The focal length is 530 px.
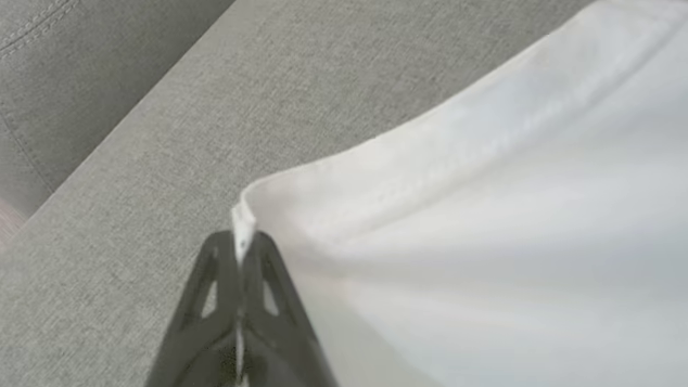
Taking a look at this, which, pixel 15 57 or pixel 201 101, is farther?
pixel 15 57

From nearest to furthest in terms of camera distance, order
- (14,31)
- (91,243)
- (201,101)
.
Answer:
(91,243) → (201,101) → (14,31)

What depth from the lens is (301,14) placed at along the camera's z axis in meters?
0.229

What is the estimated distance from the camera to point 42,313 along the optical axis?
174mm

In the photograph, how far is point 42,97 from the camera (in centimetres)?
31.4

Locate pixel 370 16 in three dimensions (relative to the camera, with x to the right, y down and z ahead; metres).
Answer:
(0.010, -0.069, 0.215)

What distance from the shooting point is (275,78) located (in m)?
0.210

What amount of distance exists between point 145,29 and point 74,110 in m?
0.073

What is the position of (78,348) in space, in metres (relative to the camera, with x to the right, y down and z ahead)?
(-0.088, 0.052, 0.163)

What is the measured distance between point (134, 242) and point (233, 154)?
4.9cm

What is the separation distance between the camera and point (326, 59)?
20.8 cm

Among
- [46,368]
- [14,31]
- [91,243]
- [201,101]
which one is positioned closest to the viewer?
[46,368]

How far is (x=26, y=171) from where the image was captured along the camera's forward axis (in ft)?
1.122

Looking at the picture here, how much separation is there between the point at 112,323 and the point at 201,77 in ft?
0.377

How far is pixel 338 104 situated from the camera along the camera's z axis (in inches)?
7.65

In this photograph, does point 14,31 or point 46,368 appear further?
point 14,31

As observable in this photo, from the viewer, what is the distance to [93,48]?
32.3cm

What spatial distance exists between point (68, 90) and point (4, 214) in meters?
0.410

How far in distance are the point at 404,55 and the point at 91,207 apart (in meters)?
0.134

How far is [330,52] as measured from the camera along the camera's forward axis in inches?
8.26

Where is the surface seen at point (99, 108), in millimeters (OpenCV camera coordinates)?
(-166, -59, 340)

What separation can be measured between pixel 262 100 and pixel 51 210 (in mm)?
103
